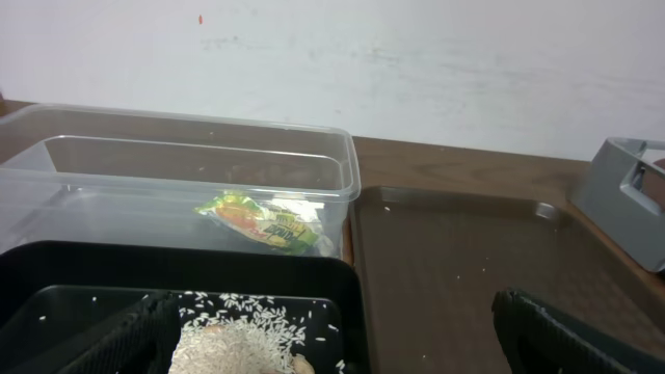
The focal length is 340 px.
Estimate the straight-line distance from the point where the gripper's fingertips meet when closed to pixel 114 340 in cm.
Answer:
5.2

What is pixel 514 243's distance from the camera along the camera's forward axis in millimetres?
397

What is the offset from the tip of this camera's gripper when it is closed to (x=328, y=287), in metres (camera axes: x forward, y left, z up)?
(0.199, 0.005, -0.053)

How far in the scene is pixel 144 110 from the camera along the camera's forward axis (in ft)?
1.905

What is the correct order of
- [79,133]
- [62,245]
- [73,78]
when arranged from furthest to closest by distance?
[73,78], [79,133], [62,245]

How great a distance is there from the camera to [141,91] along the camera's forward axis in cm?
56.4

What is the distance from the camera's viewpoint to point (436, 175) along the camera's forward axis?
524mm

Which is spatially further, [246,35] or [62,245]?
[246,35]

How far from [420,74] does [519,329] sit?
0.534 m

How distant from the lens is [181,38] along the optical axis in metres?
0.522

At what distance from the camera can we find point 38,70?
1.782 feet

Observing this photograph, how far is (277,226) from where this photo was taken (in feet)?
0.929

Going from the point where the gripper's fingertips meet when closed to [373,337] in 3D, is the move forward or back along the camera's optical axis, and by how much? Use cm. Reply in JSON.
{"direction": "forward", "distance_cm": 17.6}

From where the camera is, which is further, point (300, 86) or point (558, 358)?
point (300, 86)

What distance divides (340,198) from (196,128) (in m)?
0.203

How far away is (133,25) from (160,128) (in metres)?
0.259

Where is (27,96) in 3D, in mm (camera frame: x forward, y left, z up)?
(566, 521, 155)

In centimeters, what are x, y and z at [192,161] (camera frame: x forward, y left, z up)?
(38.8, 16.4, 3.0)

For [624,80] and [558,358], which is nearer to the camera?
[558,358]

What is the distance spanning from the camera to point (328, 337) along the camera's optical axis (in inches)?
10.52

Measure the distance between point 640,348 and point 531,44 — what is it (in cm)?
44.5

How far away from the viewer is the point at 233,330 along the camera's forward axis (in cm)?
26.1

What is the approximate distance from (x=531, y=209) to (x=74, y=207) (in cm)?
51.4

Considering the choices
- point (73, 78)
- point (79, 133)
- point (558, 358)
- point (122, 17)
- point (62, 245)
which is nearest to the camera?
point (558, 358)

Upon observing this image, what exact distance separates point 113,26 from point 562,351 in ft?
2.134

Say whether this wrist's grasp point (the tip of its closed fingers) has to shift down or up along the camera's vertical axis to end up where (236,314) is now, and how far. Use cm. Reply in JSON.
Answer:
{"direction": "down", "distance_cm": 7.0}

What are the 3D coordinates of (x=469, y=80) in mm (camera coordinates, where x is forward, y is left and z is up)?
(564, -225, 180)
